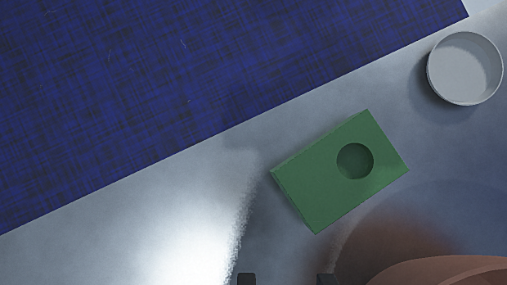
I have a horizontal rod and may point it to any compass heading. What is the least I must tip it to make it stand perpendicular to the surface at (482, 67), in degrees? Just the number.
90
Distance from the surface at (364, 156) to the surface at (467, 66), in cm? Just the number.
13.8
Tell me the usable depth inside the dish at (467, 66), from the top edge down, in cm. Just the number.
0.8
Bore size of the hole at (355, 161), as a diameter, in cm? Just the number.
3.0
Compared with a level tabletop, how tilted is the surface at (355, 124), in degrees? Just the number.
0
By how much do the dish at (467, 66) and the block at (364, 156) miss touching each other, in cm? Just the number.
7.2
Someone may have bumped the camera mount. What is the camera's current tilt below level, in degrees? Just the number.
86
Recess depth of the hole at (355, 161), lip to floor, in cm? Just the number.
1.0
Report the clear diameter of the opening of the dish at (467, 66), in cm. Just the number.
6.6
